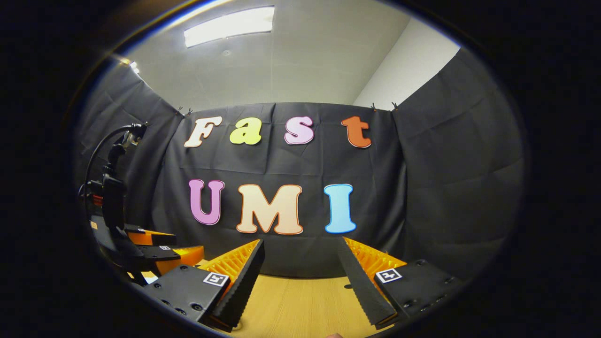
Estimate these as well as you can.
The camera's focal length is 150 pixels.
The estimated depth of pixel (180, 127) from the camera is ninety-eight centimetres.
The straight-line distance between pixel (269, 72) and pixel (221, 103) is one hundred twenty-five centimetres.
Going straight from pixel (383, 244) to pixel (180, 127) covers one hundred ninety-one centimetres.
